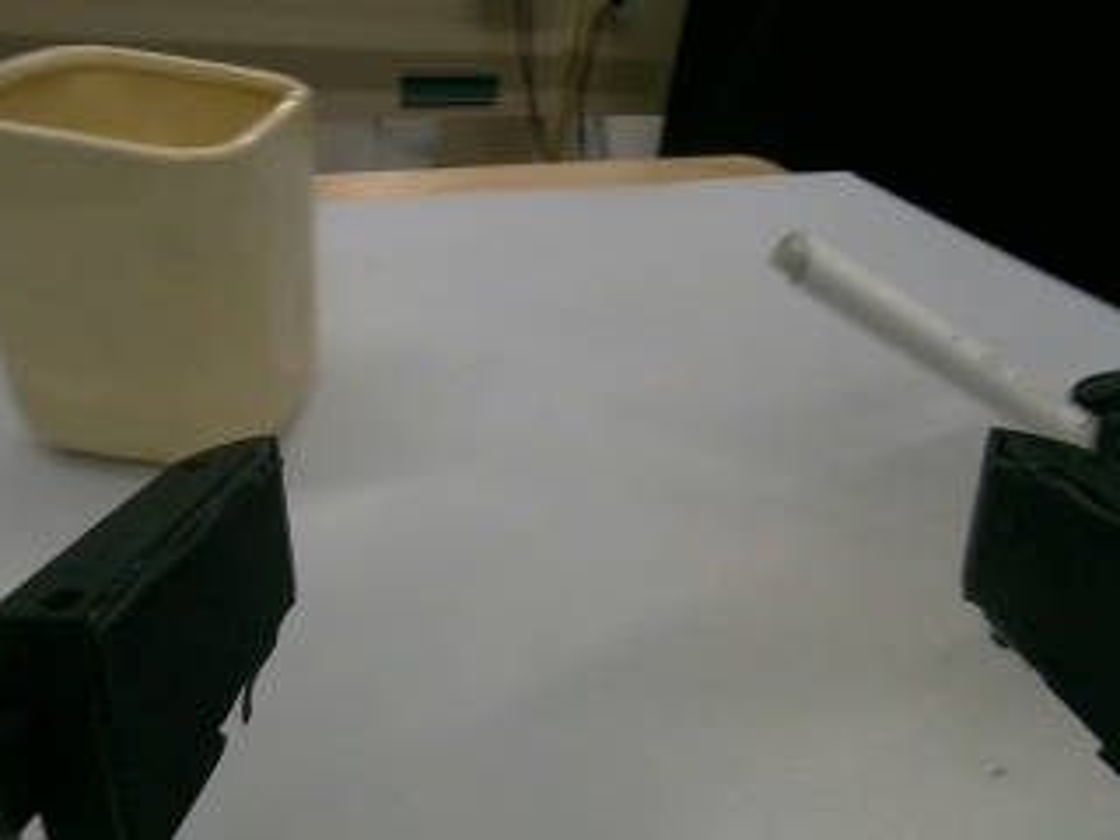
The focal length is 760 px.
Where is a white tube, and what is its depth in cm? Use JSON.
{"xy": [820, 271], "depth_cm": 18.6}
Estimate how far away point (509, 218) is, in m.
0.462
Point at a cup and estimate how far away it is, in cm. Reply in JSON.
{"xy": [120, 159], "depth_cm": 18.2}
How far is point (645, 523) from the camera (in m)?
0.269
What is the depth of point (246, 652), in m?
0.079
